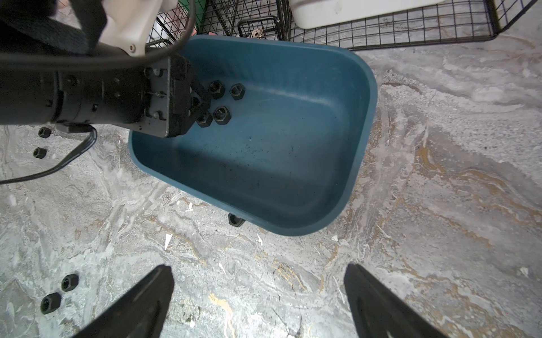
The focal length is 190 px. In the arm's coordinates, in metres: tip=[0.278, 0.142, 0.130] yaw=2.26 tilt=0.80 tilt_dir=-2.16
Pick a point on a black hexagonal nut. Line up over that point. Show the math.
Black hexagonal nut: pixel (51, 300)
Going straight down, the gripper lands at: (293, 250)
Error right in the picture ≈ -0.339 m
Error up in the picture ≈ -0.075 m
Picture right, in the arm's axes = (cos(yaw), sin(yaw)) = (cos(2.26), sin(2.26)) = (-0.636, 0.772)
Picture up, in the arm's axes = (-sin(yaw), cos(yaw)) = (-0.772, -0.636)
Move = error right * picture right + error up * picture up = -0.339 * (-0.636, 0.772) + (-0.075) * (-0.772, -0.636) = (0.274, -0.214) m
Goal = tip + move = (0.278, 0.142) + (0.274, -0.214) = (0.552, -0.072) m
Distance to move = sqrt(0.274^2 + (-0.214)^2) = 0.348 m
Lined up before moving (within 0.02 m)? 0.348 >= 0.02, so no
